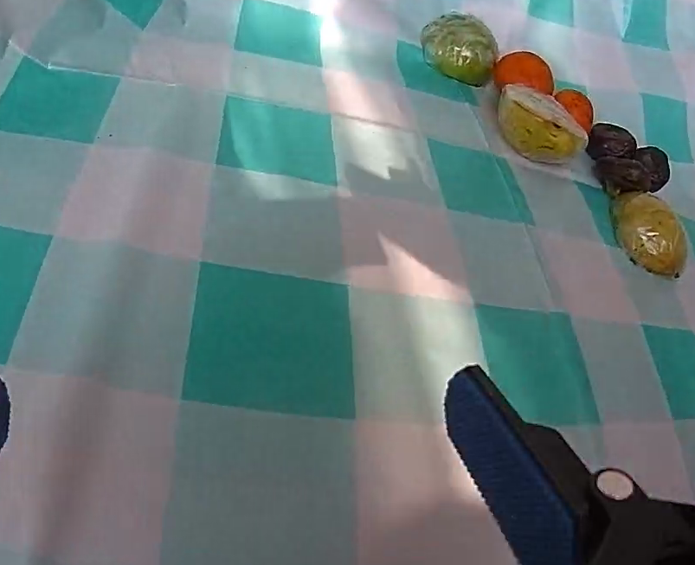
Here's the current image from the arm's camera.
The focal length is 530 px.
Input: What's the distance to pixel (280,132) from the camera position in cm? Tell me briefly.
Output: Looking through the camera, pixel (280,132) is about 25.5 centimeters away.
Input: Tell me if pixel (402,383) is nearer to the camera than 28 centimeters. (yes/no)
Output: yes
Input: please estimate depth for pixel (408,300)
In cm, please. Tell me briefly.
Output: From the lens, pixel (408,300) is about 21.2 centimeters away.
Input: Guess how far pixel (397,139) is from the lens. In cm, please. Tell me briefly.
Output: Pixel (397,139) is at a depth of 28.4 centimeters.
Input: Tell me if pixel (439,136) is beyond 65 centimeters from the camera. (yes/no)
Output: no
Input: Can you measure pixel (397,139) to pixel (439,136) in cm? Tell me briefly.
Output: Between pixel (397,139) and pixel (439,136), the distance is 3.2 centimeters.
